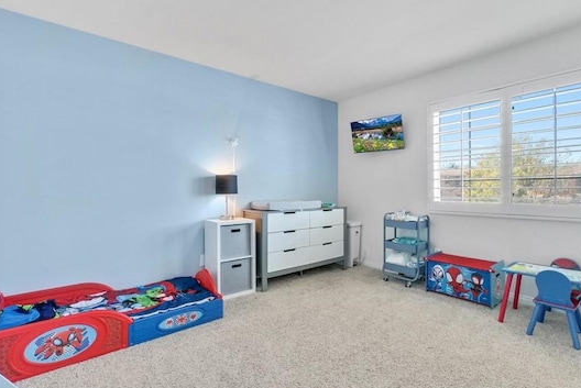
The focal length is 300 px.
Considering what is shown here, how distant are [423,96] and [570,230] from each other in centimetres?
204

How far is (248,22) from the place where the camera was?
8.28 feet

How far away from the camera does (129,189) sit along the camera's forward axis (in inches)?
120

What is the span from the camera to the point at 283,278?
388 centimetres

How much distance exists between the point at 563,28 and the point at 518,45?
35 centimetres

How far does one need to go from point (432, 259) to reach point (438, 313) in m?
0.66

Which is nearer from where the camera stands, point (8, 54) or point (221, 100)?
point (8, 54)

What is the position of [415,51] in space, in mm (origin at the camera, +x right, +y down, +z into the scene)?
(1250, -1424, 2936)

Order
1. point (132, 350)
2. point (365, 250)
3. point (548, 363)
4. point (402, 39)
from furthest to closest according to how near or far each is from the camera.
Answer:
point (365, 250)
point (402, 39)
point (132, 350)
point (548, 363)

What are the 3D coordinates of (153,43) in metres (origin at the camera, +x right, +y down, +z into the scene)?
(-1.28, -1.43, 2.98)

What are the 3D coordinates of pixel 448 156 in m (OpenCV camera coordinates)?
(1.81, -0.43, 3.35)

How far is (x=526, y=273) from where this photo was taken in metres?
2.29

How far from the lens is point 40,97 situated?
2.65 meters

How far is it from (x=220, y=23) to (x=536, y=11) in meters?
2.50

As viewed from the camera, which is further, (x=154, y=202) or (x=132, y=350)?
(x=154, y=202)

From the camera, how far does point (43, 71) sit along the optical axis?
266 cm

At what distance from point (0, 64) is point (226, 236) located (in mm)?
2243

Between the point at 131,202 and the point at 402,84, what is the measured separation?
341 centimetres

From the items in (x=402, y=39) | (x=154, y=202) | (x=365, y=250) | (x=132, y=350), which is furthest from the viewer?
(x=365, y=250)

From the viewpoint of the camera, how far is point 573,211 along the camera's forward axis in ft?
8.05

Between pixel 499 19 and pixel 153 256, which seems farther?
pixel 153 256

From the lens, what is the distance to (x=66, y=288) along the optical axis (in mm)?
2745

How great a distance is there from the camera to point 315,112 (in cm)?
453
